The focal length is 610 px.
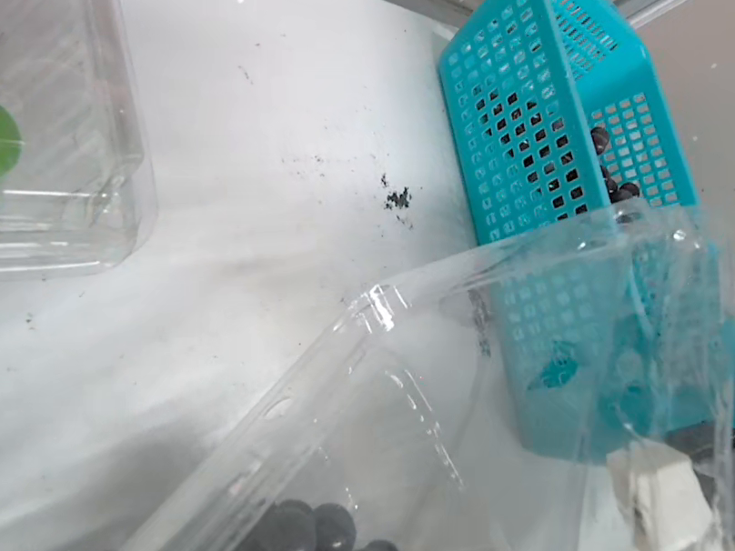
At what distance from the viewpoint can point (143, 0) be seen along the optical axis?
0.273 m

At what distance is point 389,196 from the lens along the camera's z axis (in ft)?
1.199

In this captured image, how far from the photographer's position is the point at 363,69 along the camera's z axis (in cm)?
38.4

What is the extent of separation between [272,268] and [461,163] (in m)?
0.200

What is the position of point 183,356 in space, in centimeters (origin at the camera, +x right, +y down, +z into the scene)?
(-6.7, 2.8, 24.0)

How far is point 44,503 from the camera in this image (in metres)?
0.194

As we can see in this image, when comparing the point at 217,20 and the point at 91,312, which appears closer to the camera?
the point at 91,312

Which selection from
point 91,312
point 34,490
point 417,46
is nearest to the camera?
point 34,490

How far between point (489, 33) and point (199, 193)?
0.239 metres

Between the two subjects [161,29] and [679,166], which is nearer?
[161,29]

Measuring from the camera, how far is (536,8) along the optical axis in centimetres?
36.7

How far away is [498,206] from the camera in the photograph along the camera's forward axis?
0.400m

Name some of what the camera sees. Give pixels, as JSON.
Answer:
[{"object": "raised clear lid", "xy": [391, 382]}]

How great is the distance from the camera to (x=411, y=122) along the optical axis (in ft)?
1.335

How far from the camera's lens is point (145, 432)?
0.222 meters

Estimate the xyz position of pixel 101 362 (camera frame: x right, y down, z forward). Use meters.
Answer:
(-0.087, 0.026, 0.217)

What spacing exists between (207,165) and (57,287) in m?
0.083

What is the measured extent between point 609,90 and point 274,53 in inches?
14.71
